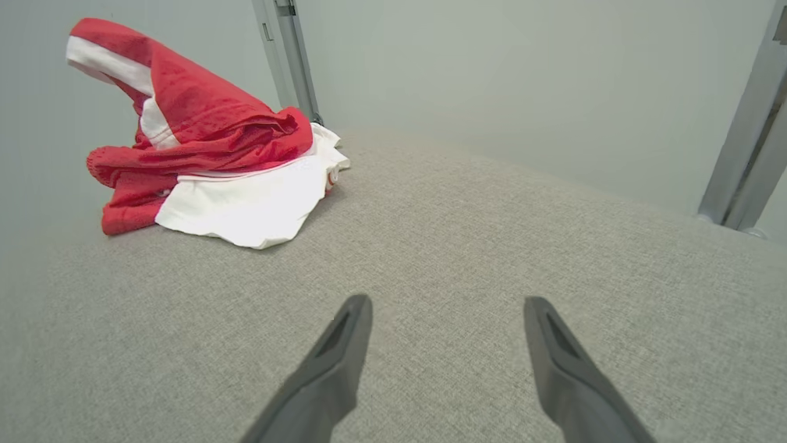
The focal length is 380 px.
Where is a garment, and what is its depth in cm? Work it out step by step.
Pixel: (248, 208)
Edge pixels: (177, 230), (348, 163)
Apparent size = √((348 − 177)² + (230 − 163)²) = 184 px
Real size ≈ 17.0 cm
Depth = focal length × real size / apparent size = 380 × 17.0 / 184 = 35.1 cm
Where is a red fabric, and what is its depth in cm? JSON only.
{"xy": [237, 136], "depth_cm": 34.8}
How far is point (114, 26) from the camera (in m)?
0.315
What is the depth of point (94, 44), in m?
0.310
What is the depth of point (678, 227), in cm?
30.0
